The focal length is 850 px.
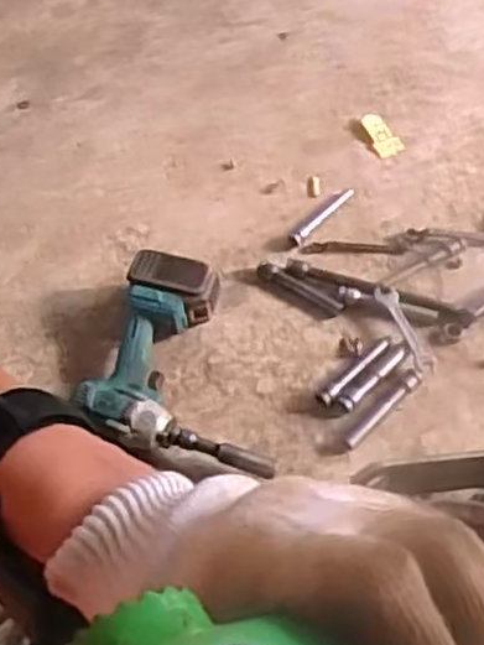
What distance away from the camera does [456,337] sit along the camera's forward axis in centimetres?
111.7

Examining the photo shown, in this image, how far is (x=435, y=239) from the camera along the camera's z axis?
1.185 m

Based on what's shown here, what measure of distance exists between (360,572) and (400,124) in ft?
3.744

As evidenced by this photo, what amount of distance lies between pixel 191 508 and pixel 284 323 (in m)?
0.834

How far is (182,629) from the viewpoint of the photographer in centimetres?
24.9

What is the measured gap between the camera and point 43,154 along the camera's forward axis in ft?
4.416

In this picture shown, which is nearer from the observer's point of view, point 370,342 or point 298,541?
point 298,541

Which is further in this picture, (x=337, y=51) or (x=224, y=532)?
(x=337, y=51)

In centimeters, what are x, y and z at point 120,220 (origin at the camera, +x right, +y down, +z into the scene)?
(-18.1, -15.4, 126.3)

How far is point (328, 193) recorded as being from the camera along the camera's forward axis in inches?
49.52

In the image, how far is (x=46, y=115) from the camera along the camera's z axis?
1385 millimetres

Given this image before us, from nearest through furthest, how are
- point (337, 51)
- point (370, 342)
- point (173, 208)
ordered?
1. point (370, 342)
2. point (173, 208)
3. point (337, 51)

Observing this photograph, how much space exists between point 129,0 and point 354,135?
525 millimetres

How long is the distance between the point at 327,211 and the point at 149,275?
284 mm

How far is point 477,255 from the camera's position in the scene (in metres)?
1.164

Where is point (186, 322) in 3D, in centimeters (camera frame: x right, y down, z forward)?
(-7.3, -0.3, 112.1)

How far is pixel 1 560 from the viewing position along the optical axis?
38.1 centimetres

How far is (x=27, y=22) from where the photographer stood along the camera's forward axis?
154.1cm

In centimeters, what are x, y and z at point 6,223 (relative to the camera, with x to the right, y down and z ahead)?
(-35.8, -15.3, 128.3)

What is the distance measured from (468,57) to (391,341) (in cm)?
54.2

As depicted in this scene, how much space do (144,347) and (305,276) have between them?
0.246 meters

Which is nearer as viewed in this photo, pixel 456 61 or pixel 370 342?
pixel 370 342

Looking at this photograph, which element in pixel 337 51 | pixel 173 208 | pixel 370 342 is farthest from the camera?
pixel 337 51
